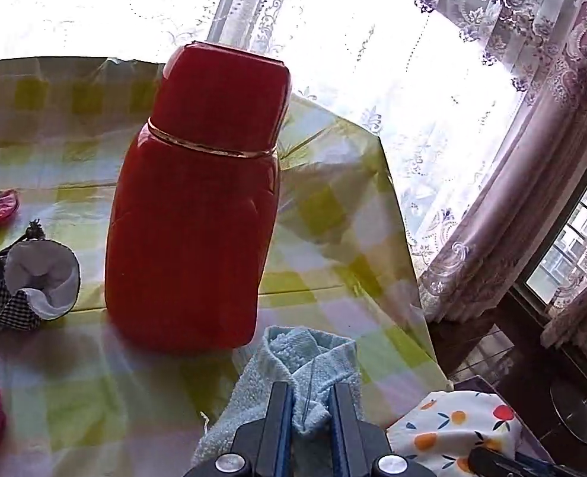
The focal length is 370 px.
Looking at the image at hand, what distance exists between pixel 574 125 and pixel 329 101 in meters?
0.897

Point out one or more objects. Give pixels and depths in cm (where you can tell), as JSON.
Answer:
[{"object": "light blue towel", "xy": [309, 364]}, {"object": "red thermos", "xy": [195, 204], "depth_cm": 21.8}, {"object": "worktop", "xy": [348, 243], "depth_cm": 47.8}]

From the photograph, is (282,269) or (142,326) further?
(282,269)

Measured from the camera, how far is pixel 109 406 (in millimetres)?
217

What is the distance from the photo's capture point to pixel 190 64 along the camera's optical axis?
20.2 centimetres

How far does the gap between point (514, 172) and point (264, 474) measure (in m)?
1.271

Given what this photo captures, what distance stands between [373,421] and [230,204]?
0.707ft

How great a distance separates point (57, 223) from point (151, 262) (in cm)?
23.5

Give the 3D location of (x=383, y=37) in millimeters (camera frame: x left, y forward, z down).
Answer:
(-210, 784, -505)

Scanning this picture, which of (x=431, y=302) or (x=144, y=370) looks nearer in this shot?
(x=144, y=370)

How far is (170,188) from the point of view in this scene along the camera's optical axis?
0.215 m

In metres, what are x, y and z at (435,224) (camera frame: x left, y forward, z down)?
(-0.545, 1.341, -0.065)

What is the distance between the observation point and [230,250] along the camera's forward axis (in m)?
0.233

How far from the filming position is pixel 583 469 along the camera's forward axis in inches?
38.43

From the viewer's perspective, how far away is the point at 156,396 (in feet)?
0.781

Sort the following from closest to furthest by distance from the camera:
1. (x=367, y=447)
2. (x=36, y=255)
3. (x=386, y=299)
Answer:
1. (x=367, y=447)
2. (x=36, y=255)
3. (x=386, y=299)

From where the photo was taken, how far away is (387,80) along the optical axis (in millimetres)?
866

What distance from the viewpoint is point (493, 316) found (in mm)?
1807
